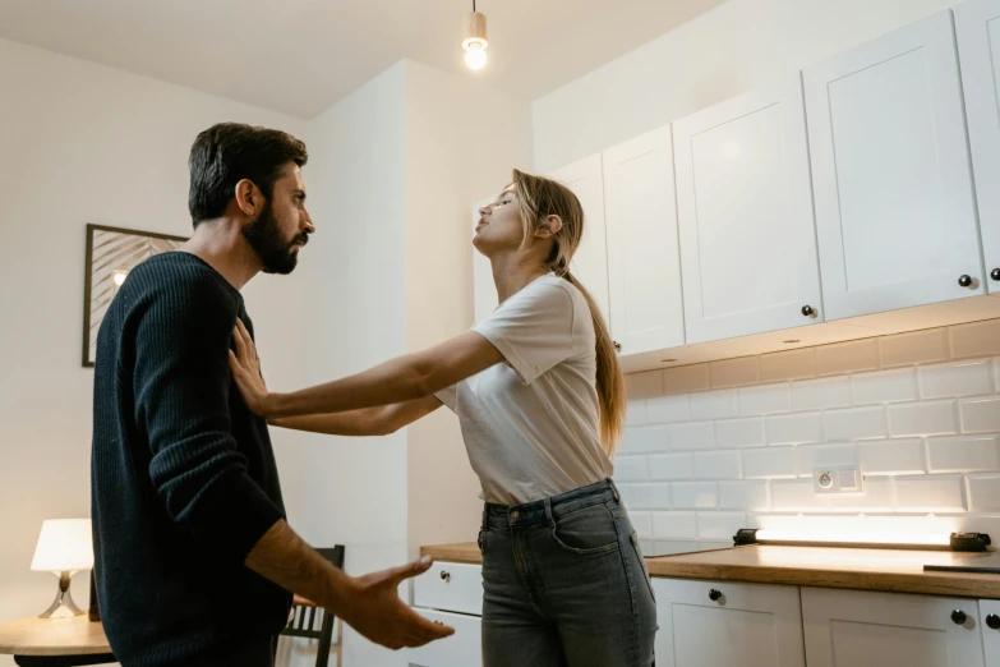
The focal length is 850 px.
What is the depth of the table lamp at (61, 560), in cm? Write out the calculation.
Opposite edges: (61, 518), (61, 618)
True span ≈ 33.5 cm
Span in the image = 618 − 518 = 100 px
Depth = focal length × true span / span in the image = 850 × 33.5 / 100 = 284.8 cm
